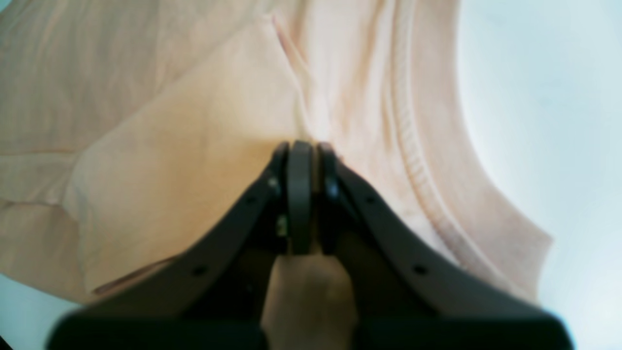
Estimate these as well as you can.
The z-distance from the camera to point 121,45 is 0.20 m.
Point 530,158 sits 0.13 m from the camera.
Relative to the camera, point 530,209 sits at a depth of 0.12 m.
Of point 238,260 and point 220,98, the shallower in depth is point 238,260.
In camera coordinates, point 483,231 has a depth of 0.12 m.
